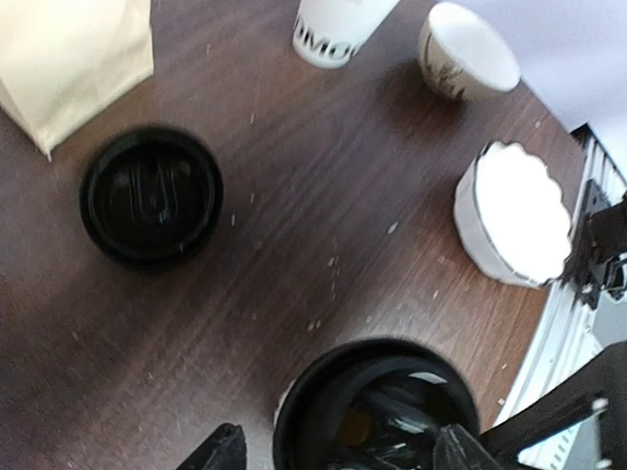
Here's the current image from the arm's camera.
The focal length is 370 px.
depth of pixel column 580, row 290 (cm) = 34.1
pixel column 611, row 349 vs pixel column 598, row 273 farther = pixel column 598, row 273
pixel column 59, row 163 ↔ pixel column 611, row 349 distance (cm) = 32.7
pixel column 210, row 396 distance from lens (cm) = 21.1
